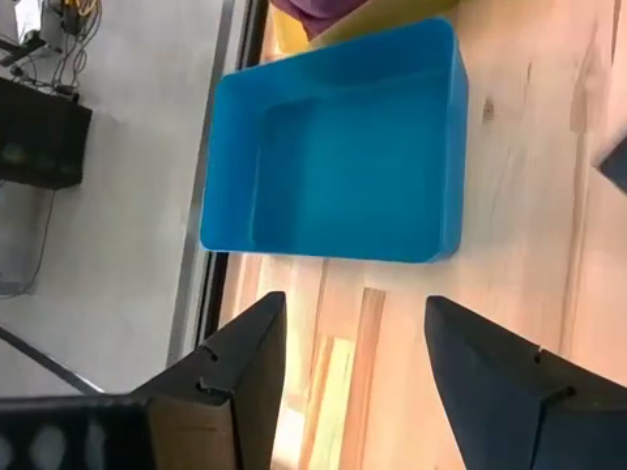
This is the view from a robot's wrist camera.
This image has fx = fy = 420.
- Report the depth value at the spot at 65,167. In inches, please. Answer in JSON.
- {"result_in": 95.5}
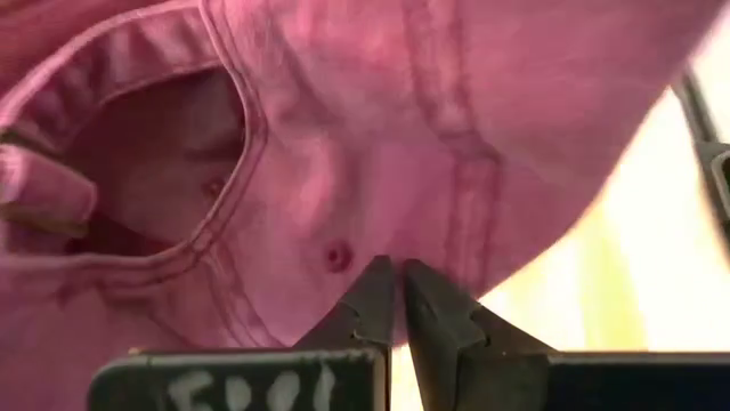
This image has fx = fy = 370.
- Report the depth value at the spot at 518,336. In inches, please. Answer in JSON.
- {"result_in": 2.5}
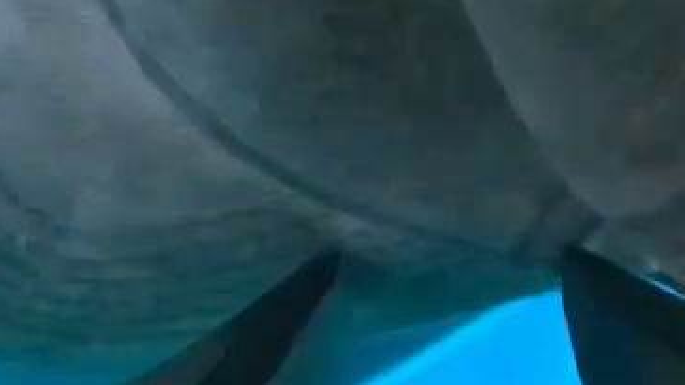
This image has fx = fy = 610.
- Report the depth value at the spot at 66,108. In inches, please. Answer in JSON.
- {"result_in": 4.9}
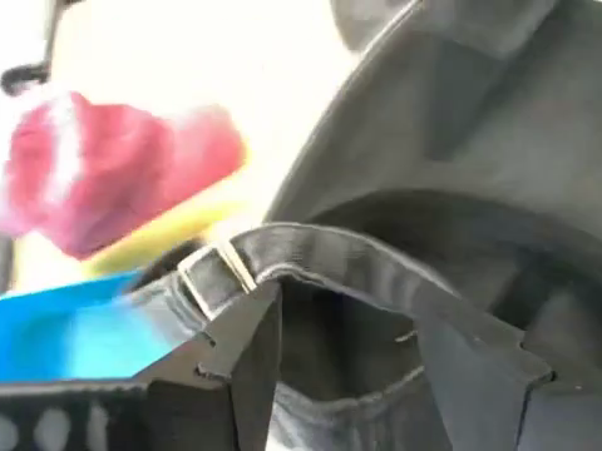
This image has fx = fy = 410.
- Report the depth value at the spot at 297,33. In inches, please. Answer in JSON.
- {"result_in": 18.4}
